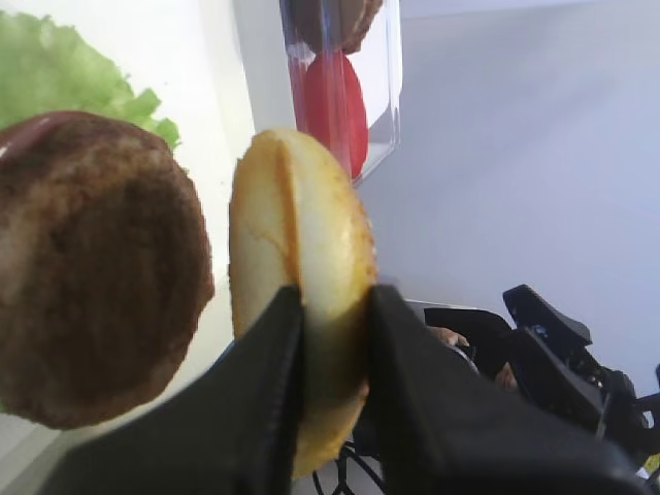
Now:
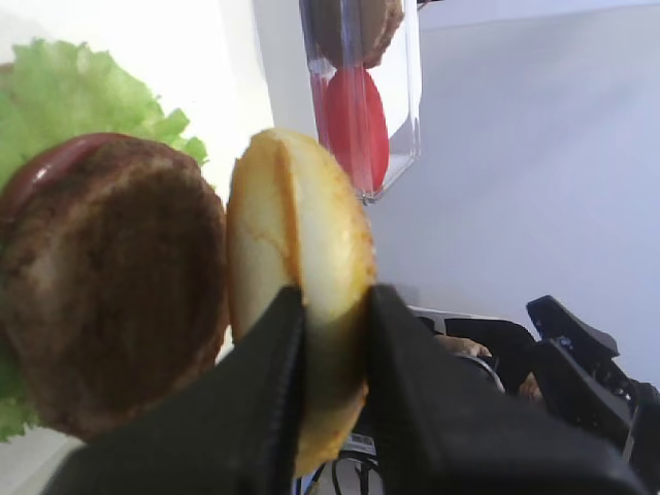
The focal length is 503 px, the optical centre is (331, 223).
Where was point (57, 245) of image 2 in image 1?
[16, 225]
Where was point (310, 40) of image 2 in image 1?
[289, 24]
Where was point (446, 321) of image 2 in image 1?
[425, 310]
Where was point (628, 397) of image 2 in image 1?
[600, 384]
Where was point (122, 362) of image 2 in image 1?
[88, 348]
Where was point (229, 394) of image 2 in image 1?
on the gripper
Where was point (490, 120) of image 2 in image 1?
[470, 111]
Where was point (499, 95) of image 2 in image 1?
[479, 87]
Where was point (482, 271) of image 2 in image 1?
[461, 262]
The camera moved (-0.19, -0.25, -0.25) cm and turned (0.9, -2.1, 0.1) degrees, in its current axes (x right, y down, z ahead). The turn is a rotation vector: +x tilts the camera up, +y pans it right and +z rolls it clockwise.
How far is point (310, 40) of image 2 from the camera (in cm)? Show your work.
Match in image 1: (289, 24)
Lens distortion: small
Corrected for the turn = (289, 24) rotated by (-0.9, 2.1, -0.1) degrees = (307, 34)
Disparity in y = 34 - 40 = -6 px, too small to triangulate
Estimated depth ~ 29.2 cm
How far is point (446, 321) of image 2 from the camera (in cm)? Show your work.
Match in image 1: (425, 310)
Lens distortion: small
Corrected for the turn = (425, 310) rotated by (-0.9, 2.1, -0.1) degrees = (445, 319)
Disparity in y = 319 - 321 = -2 px, too small to triangulate
Estimated depth ~ 171.0 cm
